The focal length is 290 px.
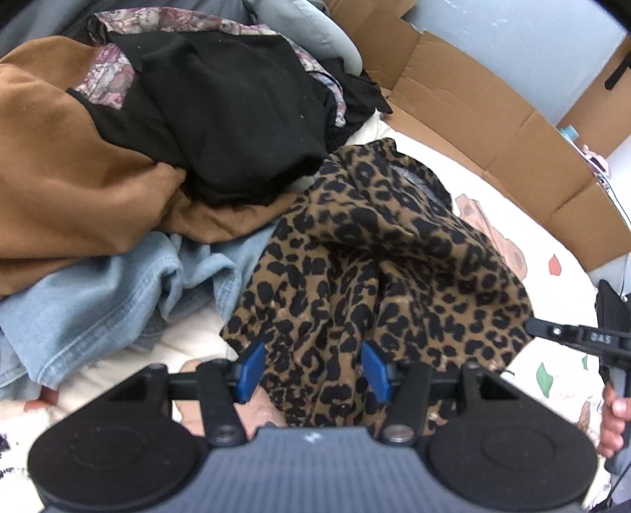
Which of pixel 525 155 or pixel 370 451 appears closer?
pixel 370 451

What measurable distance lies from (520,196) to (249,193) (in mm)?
677

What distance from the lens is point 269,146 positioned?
26.6cm

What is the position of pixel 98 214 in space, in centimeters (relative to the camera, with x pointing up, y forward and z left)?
(4.5, 16.7, 15.7)

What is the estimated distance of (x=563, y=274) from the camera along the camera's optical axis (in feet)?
1.765

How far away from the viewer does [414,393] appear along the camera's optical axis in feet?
0.250

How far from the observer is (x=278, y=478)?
0.045 meters

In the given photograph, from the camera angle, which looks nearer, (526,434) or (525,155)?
(526,434)

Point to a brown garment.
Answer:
(71, 166)

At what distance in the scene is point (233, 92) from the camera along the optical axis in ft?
0.780

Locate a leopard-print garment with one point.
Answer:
(379, 276)

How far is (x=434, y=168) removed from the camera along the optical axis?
1.721ft

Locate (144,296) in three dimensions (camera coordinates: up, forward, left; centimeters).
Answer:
(-1.6, 20.4, 13.5)

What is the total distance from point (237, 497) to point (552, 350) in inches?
24.73

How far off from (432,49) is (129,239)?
0.668 metres

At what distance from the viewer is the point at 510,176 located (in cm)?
57.6

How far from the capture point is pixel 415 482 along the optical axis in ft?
0.139

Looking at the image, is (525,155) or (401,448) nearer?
(401,448)

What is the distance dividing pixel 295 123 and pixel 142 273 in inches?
8.29
